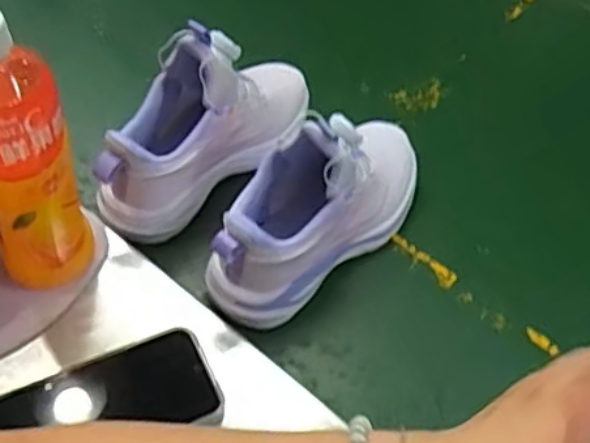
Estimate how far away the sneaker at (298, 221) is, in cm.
57.5
